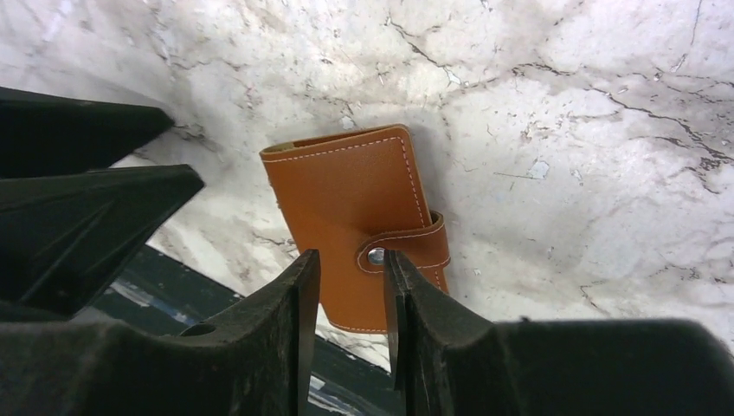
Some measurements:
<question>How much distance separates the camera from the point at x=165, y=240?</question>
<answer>About 0.267 metres.</answer>
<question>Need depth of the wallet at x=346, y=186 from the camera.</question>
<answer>About 0.160 metres.</answer>
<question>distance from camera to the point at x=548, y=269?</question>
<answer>About 0.166 metres.</answer>
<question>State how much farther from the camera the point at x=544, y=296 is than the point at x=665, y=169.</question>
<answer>About 0.043 metres.</answer>
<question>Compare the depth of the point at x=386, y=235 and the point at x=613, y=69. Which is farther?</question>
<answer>The point at x=386, y=235.</answer>
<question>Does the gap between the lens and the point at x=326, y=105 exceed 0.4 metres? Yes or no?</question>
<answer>No.</answer>
